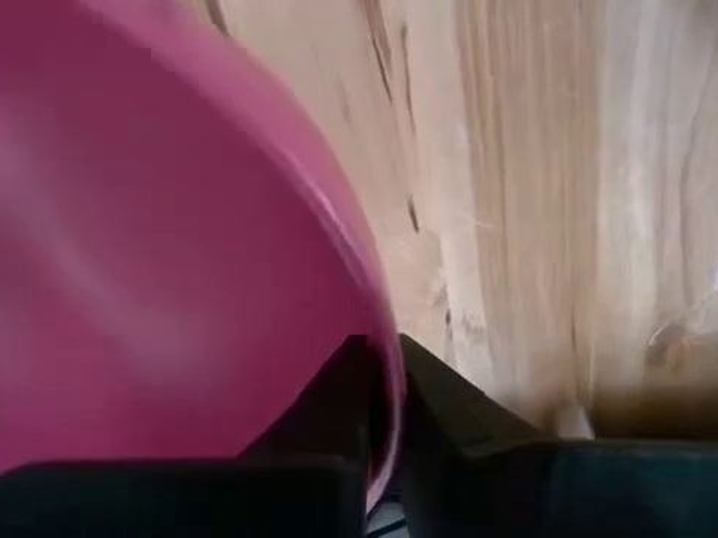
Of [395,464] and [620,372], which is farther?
[620,372]

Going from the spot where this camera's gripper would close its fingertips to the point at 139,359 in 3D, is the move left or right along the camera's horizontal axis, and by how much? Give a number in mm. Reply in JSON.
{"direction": "left", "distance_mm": 68}

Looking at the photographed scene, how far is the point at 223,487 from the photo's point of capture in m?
0.034

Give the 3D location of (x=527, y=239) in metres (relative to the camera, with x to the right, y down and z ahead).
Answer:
(0.047, -0.008, 0.141)

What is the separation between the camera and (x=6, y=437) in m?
0.134

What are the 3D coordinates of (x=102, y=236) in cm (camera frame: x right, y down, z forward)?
(-7.1, -0.9, 12.9)

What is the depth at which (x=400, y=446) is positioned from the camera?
0.084 meters

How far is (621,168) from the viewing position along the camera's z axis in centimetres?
12.8

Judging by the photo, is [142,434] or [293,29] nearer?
[293,29]

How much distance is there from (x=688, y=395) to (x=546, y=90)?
0.117 metres

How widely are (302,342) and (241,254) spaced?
0.027 m

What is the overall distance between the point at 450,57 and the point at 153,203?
8.1 cm

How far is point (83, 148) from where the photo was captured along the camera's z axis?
0.114m

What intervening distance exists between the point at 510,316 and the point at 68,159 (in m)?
0.133

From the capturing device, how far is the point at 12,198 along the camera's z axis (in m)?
0.122

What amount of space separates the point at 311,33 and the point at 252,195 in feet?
0.138

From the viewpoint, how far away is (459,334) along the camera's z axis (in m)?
0.161

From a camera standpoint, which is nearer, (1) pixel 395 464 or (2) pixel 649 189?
(1) pixel 395 464

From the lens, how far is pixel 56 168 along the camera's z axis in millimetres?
118

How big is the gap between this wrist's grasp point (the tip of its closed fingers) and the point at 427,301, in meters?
0.049

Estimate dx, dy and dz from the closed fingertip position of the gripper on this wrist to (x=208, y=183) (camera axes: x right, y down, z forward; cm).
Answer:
(-3.9, -3.9, 0.2)

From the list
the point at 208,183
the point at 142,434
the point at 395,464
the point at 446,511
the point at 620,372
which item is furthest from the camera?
the point at 620,372

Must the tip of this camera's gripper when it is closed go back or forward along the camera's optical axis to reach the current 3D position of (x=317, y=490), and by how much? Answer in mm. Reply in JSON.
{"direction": "back", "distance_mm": 75}

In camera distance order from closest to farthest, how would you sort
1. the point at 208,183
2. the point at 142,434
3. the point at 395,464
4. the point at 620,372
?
the point at 395,464, the point at 208,183, the point at 142,434, the point at 620,372

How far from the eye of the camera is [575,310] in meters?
0.152

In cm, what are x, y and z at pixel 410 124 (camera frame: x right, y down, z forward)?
(1.3, -3.7, 12.6)
